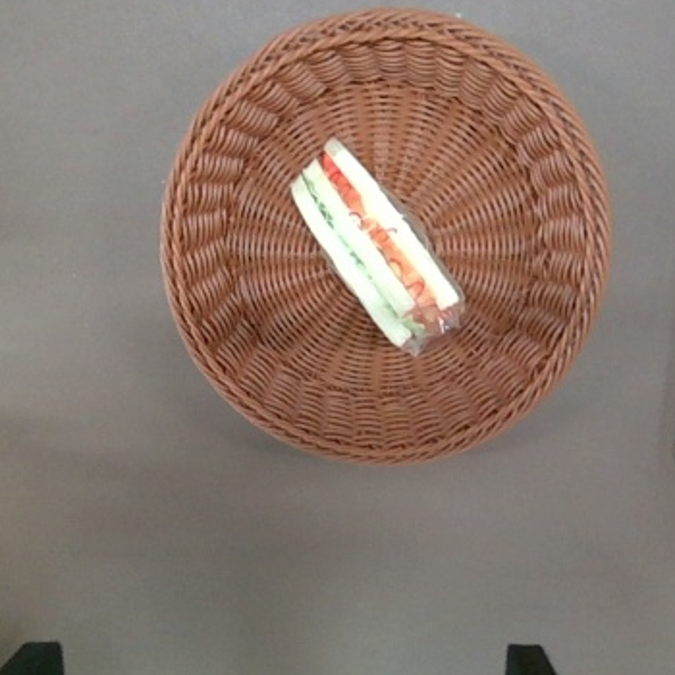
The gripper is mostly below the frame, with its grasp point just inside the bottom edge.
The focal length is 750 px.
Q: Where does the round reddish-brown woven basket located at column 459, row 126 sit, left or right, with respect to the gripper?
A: right
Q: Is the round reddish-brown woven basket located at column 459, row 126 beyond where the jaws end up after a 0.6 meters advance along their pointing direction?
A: No.
